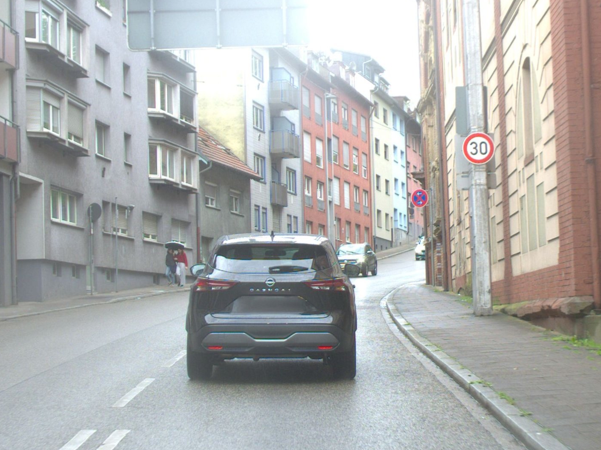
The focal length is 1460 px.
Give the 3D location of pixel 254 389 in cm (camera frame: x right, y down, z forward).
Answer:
(-47, 166, 1480)

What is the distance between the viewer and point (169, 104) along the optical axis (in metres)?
60.2

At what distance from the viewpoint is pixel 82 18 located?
47.6m

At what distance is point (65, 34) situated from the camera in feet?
152

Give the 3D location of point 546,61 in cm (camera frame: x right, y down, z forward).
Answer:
(389, -256, 2309)

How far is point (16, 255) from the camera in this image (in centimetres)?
4216

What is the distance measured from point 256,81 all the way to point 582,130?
56750 mm

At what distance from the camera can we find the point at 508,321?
27.7 meters

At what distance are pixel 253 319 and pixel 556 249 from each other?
9.17 metres

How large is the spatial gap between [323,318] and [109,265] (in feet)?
127

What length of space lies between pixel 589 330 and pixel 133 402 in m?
7.42

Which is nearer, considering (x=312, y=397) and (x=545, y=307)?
(x=312, y=397)

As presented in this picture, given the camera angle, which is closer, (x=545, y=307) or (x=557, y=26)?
(x=557, y=26)

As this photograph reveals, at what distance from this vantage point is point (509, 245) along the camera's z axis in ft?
94.0

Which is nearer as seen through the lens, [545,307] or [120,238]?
[545,307]

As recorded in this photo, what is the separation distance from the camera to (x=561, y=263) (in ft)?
71.4

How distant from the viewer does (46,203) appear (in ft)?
151

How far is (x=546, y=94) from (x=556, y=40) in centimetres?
149

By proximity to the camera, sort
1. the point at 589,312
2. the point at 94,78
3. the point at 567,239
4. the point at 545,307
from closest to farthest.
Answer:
1. the point at 589,312
2. the point at 567,239
3. the point at 545,307
4. the point at 94,78

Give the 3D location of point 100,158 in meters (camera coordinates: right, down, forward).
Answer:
(-6.77, -2.24, 49.66)

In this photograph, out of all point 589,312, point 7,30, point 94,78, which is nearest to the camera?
point 589,312

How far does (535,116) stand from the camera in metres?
24.5

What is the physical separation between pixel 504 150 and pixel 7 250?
1906cm
